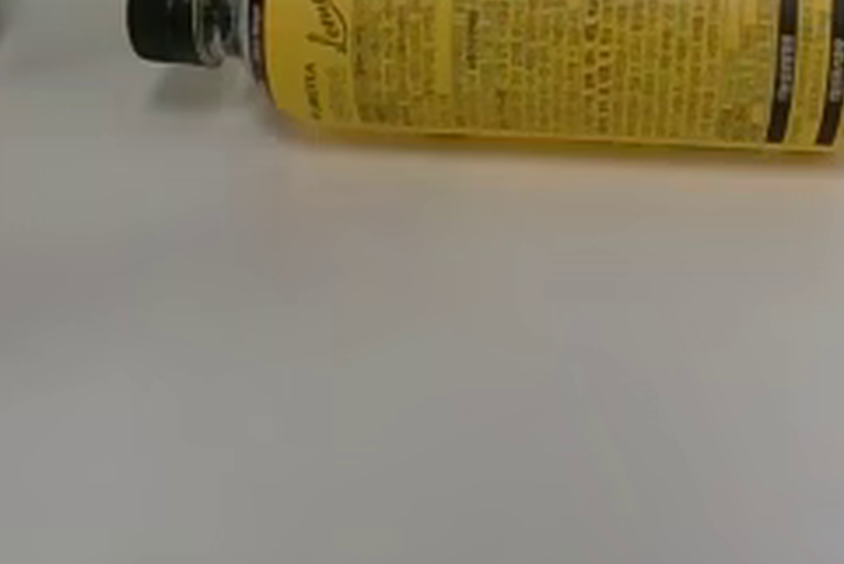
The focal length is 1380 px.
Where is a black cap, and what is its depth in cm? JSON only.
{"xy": [173, 12], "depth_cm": 38.8}
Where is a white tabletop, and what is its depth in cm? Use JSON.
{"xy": [506, 429], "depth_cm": 29.9}
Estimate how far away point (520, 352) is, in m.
0.320
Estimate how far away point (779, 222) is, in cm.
36.2
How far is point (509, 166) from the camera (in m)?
0.385
